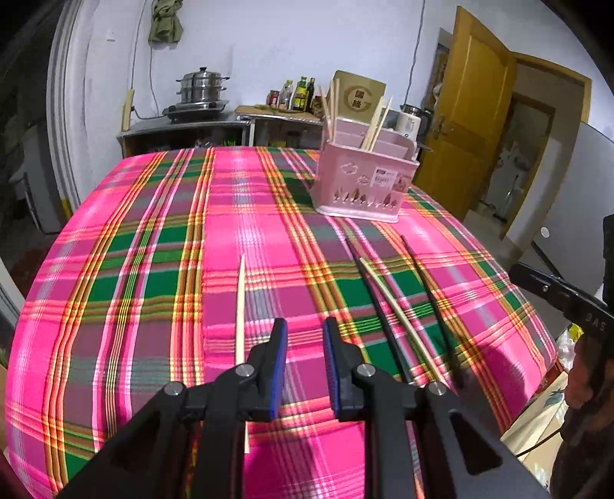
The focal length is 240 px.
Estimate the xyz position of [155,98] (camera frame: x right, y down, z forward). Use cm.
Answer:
(-98.7, -110.5, 104.8)

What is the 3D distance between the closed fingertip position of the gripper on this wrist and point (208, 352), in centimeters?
9.0

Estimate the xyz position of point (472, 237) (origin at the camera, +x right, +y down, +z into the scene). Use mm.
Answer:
(349, -54, 397)

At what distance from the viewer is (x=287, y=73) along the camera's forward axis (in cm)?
117.1

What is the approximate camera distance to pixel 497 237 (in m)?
2.298

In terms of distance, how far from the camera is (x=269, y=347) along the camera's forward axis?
0.305ft

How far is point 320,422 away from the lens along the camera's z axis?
0.141 metres

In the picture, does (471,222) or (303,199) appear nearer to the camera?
(303,199)

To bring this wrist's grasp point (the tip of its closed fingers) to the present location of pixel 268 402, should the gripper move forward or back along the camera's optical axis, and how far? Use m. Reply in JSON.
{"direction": "back", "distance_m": 0.064}

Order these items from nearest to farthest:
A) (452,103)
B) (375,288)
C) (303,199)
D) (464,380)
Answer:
(464,380) < (375,288) < (303,199) < (452,103)

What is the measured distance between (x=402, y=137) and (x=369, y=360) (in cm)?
36.0

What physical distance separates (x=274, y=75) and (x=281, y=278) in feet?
5.116

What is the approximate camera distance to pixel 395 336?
20.7 centimetres

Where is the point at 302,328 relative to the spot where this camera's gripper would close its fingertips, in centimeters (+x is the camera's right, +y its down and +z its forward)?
(0.0, 2.1, 7.0)

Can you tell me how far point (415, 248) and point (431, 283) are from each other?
0.071 metres

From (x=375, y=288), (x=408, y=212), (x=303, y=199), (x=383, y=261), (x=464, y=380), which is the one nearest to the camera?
(x=464, y=380)

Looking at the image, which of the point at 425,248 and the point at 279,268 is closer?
the point at 279,268

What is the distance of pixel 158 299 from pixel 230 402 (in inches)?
6.86

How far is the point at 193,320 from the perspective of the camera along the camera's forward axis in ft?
0.605

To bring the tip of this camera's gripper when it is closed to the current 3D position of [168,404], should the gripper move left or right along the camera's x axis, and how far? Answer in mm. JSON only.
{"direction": "left", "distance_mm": 43}

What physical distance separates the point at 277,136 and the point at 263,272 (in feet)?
4.594

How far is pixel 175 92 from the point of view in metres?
1.072

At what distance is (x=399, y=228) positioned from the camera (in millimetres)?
360

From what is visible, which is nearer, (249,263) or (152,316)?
(152,316)

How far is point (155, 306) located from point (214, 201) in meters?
0.197

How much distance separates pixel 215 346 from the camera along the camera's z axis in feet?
0.563

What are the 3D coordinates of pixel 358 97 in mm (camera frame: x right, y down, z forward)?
(285, -868, 988)
